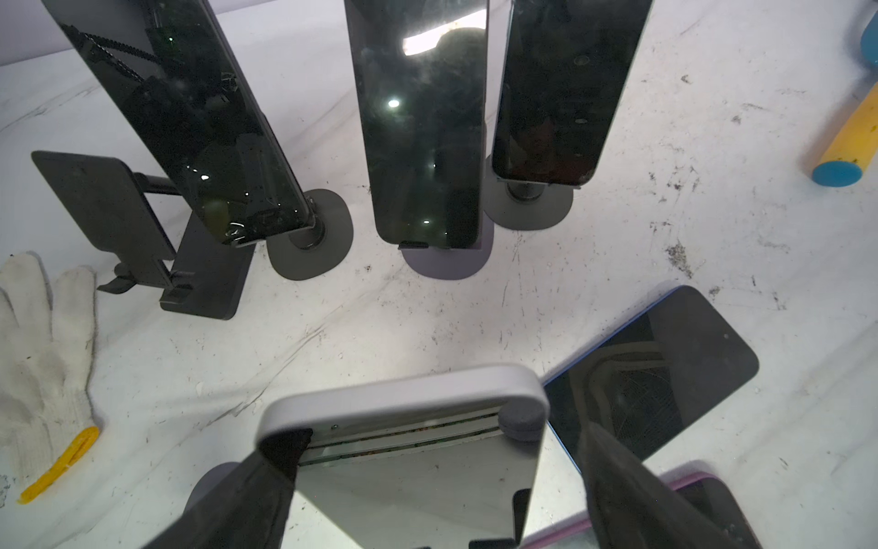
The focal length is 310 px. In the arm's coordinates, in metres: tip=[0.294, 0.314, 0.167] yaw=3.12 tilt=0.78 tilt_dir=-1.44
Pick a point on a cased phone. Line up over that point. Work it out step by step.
Cased phone: at (404, 395)
Spot straight below the gripper: (435, 443)
Error right in the picture ~ -0.002 m
Error up in the picture ~ 0.015 m
Picture right, in the arm's axes = (cos(yaw), sin(yaw)) = (cos(3.12), sin(3.12)) = (-1.000, 0.022)
Picture up, in the arm's axes = (-sin(yaw), cos(yaw)) = (-0.022, -1.000)
Move = error right * picture right + error up * picture up = -0.002 * (-1.000, 0.022) + 0.015 * (-0.022, -1.000) = (0.002, -0.015) m
Target = tip + move = (0.294, 0.314) + (0.002, -0.015) = (0.296, 0.299) m
Length of the move = sqrt(0.002**2 + (-0.015)**2) = 0.015 m
Lined up already (within 0.02 m)? 0.015 < 0.02, so yes
